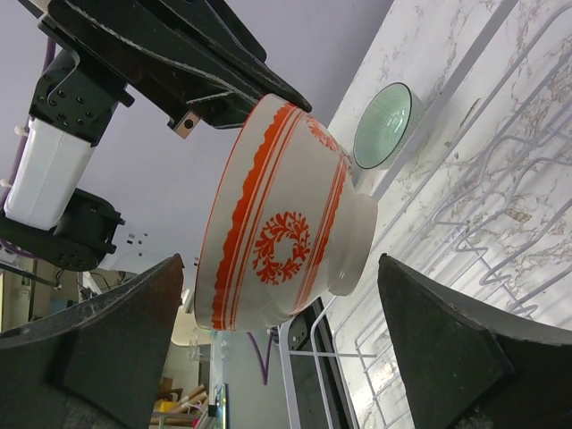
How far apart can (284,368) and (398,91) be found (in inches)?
14.12

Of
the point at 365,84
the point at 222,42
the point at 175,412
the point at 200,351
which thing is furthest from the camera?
the point at 175,412

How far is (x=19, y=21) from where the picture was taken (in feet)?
1.97

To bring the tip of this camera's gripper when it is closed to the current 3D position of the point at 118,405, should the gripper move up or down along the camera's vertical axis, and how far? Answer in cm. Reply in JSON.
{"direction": "down", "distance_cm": 2.9}

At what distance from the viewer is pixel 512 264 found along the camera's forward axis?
0.30 meters

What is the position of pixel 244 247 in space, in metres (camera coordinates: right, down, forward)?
(-0.013, 0.011, 0.118)

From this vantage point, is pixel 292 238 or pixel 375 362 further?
pixel 375 362

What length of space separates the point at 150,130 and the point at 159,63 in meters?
0.62

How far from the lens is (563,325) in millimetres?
252

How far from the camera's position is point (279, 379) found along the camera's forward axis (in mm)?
637

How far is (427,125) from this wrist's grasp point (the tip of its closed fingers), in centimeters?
19.7

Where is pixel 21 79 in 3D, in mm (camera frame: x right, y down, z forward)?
(-497, -255, 653)

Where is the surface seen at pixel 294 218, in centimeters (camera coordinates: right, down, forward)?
(0.4, 0.1, 12.2)

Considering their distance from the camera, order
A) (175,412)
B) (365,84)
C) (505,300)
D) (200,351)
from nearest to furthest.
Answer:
(505,300)
(365,84)
(200,351)
(175,412)

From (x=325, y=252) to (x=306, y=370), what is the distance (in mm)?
483

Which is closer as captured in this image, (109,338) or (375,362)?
(109,338)

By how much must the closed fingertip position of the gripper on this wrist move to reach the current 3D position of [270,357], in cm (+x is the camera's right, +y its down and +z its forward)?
(-2.6, 26.6, 55.0)

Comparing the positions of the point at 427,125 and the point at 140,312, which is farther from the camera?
the point at 427,125

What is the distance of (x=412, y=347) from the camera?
0.11 metres

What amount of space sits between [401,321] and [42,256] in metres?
0.48

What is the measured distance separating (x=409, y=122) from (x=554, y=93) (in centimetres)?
12.9

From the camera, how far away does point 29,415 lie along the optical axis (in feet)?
0.20

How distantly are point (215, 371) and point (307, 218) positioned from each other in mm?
1030

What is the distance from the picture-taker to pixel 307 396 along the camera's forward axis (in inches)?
21.11

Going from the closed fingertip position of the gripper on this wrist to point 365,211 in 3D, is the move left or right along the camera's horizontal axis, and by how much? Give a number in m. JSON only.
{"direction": "right", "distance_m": 0.036}

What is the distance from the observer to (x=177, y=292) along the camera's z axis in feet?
0.46

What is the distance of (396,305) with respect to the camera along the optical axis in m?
0.12
